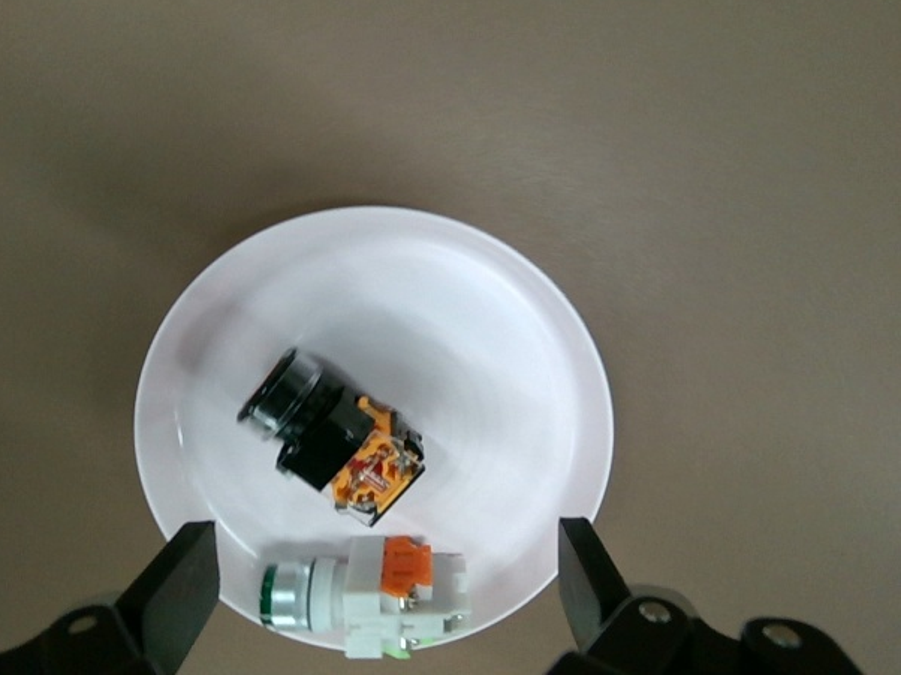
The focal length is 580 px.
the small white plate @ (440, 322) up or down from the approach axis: up
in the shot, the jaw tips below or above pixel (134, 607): above
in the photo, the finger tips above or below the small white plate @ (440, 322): below
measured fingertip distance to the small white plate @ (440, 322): 89 millimetres
